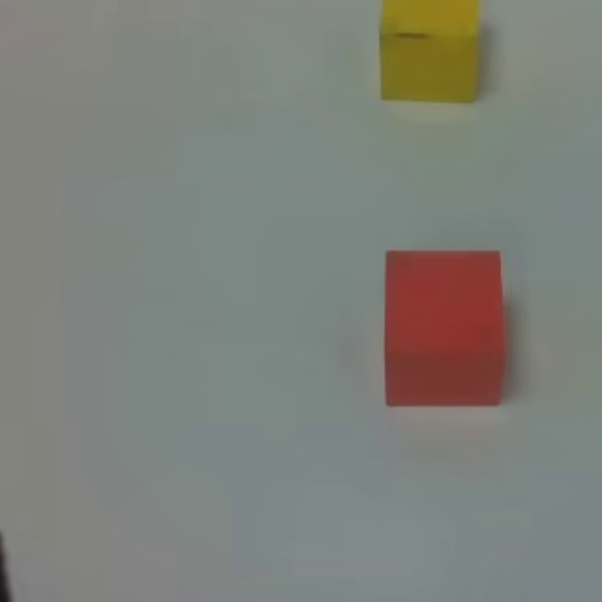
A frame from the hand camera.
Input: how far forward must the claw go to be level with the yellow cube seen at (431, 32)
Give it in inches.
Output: The yellow cube seen at (431, 32): 13.8 in.
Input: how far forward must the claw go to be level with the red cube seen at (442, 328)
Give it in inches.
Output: The red cube seen at (442, 328): 9.1 in.
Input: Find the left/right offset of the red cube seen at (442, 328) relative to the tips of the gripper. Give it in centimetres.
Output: Best guess: 1.3 cm to the right.
